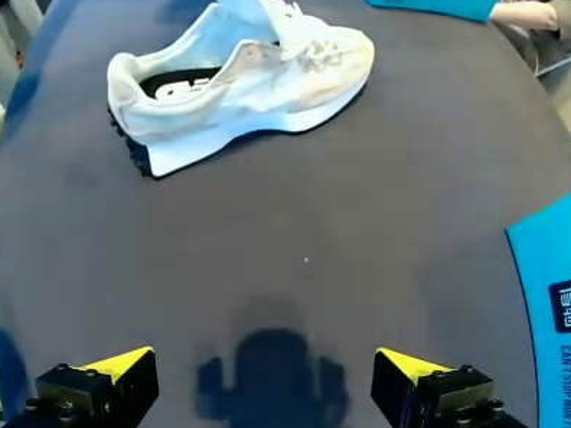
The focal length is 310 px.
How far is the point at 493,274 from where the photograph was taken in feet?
0.898

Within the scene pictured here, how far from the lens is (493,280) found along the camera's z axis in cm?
27.1

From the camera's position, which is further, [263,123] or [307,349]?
[263,123]

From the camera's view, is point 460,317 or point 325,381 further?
point 460,317

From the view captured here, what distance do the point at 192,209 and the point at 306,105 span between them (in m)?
0.150

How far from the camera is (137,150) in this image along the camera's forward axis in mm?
301

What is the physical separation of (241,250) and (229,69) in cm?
15.5

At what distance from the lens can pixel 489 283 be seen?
0.270 meters

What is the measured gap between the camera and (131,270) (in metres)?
0.257

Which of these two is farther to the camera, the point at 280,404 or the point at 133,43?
the point at 133,43

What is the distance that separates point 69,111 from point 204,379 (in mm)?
376

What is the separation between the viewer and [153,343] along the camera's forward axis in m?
0.235

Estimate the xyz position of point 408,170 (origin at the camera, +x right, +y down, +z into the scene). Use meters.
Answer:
(0.133, -0.049, 0.308)

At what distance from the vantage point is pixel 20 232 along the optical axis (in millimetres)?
260

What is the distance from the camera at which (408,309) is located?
0.846 feet

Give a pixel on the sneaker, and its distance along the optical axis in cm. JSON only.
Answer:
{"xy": [247, 62], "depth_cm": 21.9}

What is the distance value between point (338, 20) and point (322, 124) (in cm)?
21.9

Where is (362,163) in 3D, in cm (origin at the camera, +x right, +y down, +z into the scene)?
(8.0, -5.3, 30.6)
